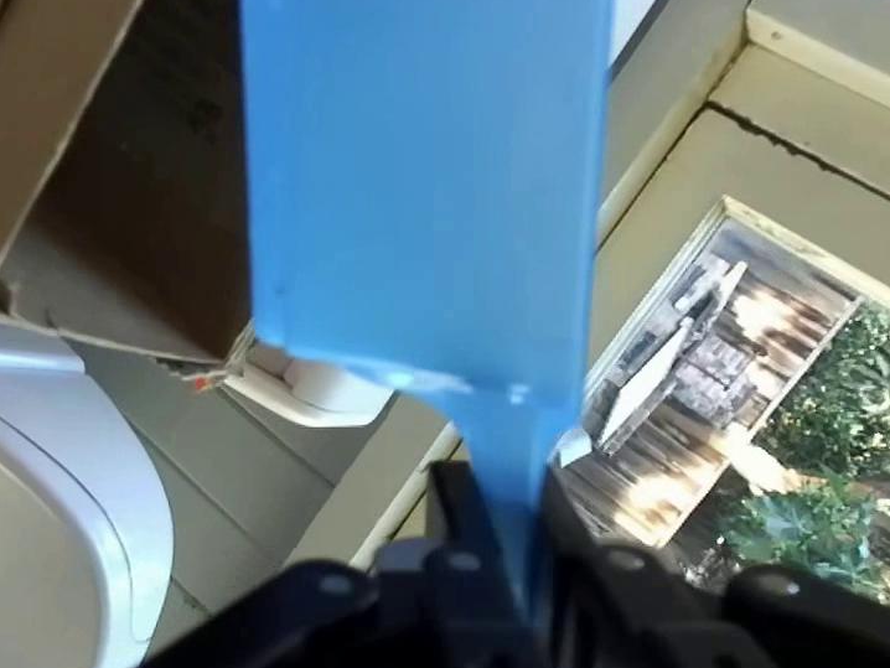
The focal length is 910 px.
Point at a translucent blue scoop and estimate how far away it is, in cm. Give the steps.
Pixel: (422, 73)
Edges: (253, 283), (590, 283)
Size in the image = 590 - 253 = 337 px
Physical size: about 5.4 cm
Distance from the camera = focal length * physical size / size in the image = 910 * 5.4 / 337 = 14.6 cm
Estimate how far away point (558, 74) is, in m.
0.134
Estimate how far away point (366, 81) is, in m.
0.140
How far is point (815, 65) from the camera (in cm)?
58.5
